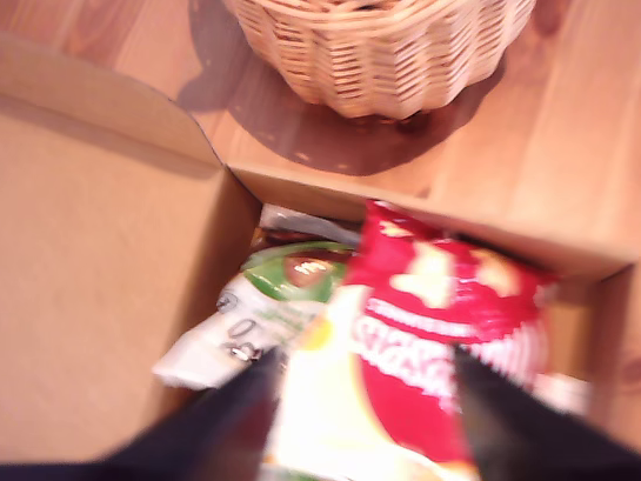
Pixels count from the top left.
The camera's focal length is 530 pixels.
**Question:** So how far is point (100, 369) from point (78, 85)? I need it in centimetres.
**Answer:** ~12.7 centimetres

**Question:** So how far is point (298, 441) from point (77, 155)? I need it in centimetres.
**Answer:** ~17.2 centimetres

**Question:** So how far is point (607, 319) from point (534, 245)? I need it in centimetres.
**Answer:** ~6.7 centimetres

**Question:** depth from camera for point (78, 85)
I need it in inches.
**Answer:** It's 9.1 inches away.

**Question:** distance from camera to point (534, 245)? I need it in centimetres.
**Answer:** Looks like 24.7 centimetres.

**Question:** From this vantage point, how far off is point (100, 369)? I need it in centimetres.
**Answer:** It's about 25.3 centimetres away.

